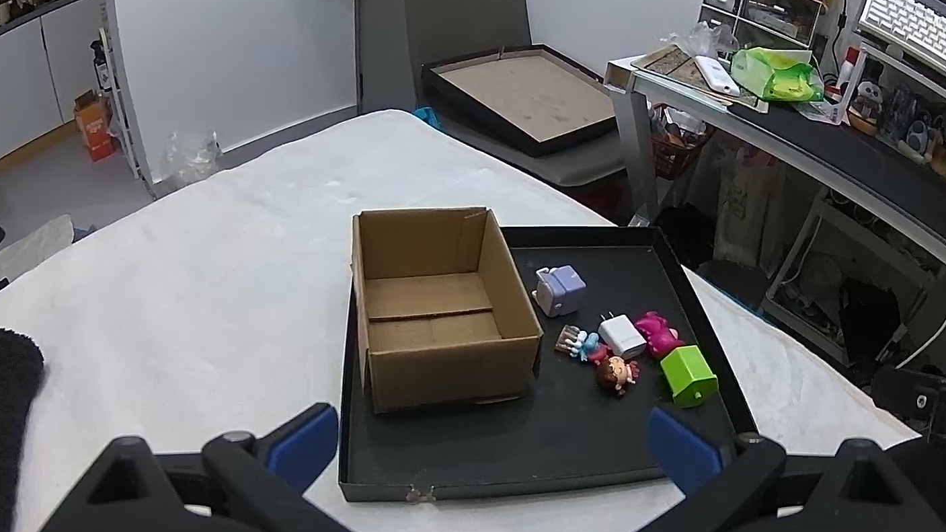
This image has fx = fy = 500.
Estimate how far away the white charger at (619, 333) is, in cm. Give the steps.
Actual span ≈ 5.0 cm
Opposite edges: (608, 319), (635, 355)
Span in the image = sqrt((635 - 608)^2 + (355 - 319)^2) = 45 px
Distance = focal length * actual span / span in the image = 500 * 5.0 / 45 = 55.6 cm
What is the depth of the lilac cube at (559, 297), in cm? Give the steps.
Actual span ≈ 5.5 cm
Opposite edges: (556, 267), (562, 315)
Span in the image = sqrt((562 - 556)^2 + (315 - 267)^2) = 48 px
Distance = focal length * actual span / span in the image = 500 * 5.5 / 48 = 57.3 cm
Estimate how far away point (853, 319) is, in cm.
79.8
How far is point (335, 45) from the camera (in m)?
1.67
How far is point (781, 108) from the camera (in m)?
0.59
